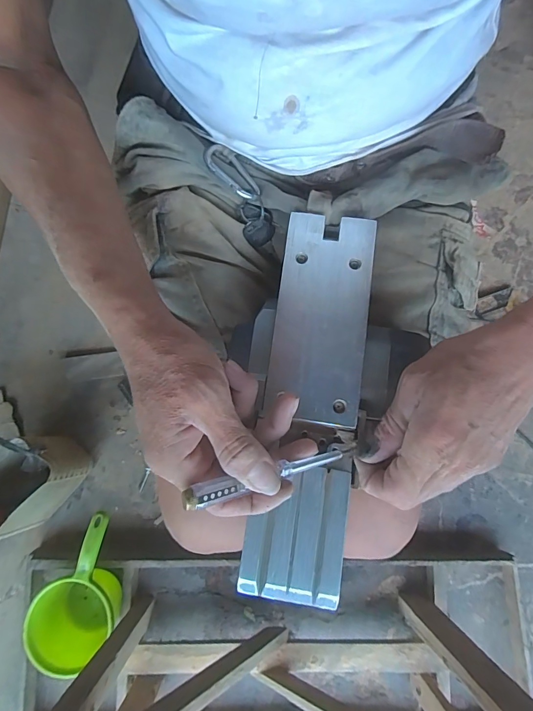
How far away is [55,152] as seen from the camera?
11.60 inches

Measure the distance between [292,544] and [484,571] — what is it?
0.72 meters

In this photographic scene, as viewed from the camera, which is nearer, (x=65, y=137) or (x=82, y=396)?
(x=65, y=137)

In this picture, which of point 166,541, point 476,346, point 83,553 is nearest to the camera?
point 476,346

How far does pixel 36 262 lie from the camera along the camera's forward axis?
0.90m

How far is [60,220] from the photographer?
0.903 ft

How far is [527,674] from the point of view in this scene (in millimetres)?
719

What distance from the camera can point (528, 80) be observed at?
3.360 ft

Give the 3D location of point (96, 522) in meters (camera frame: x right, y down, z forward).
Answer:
(-0.307, 0.302, 0.686)

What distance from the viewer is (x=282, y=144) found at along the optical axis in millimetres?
321

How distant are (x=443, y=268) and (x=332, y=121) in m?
0.17

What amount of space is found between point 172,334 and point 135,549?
0.66 metres

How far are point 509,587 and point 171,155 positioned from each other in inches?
37.72

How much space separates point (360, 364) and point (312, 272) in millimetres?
87

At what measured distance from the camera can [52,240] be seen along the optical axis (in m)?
0.27

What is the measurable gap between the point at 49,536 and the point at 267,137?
0.83 m

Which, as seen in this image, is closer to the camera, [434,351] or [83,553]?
[434,351]

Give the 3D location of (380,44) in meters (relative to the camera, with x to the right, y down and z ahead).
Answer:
(0.080, -0.218, 0.266)

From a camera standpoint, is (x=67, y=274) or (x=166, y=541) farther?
(x=166, y=541)

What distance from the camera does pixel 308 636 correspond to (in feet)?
2.45

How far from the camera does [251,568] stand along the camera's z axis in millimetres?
283

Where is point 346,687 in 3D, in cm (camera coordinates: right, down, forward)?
(15.8, 65.6, 75.2)

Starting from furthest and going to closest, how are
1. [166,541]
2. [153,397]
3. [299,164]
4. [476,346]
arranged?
[166,541]
[299,164]
[476,346]
[153,397]
